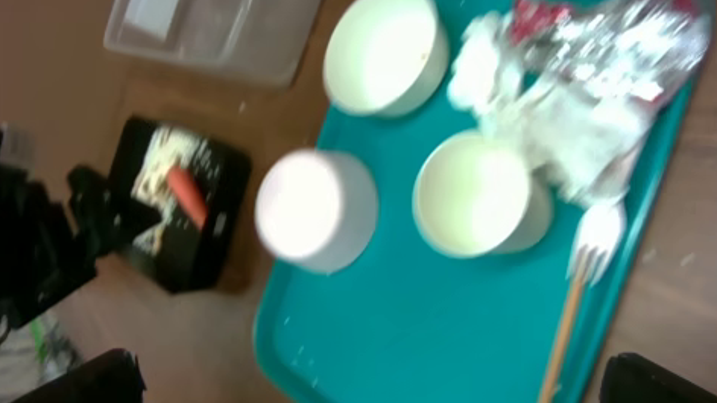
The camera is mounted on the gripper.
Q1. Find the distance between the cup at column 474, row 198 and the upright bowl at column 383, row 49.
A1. 0.210 m

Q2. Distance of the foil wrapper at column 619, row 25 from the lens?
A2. 0.304 m

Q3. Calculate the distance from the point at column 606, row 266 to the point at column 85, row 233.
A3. 0.345 m

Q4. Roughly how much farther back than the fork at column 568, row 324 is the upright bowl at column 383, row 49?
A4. 0.136 m

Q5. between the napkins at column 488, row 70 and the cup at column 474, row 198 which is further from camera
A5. the napkins

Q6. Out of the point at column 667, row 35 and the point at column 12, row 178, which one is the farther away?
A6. the point at column 12, row 178

